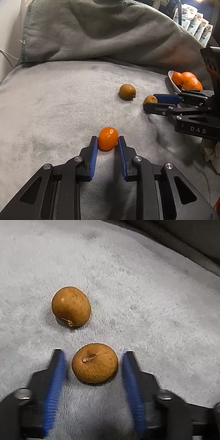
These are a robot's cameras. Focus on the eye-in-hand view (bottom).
Query: Estimate depth: the brown fruit near <95, 363>. Use inches. Return JSON.
Result: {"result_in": 4.4}
Query: open gripper how much for the brown fruit near <95, 363>? Use inches. Return JSON.
Result: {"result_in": 1.1}
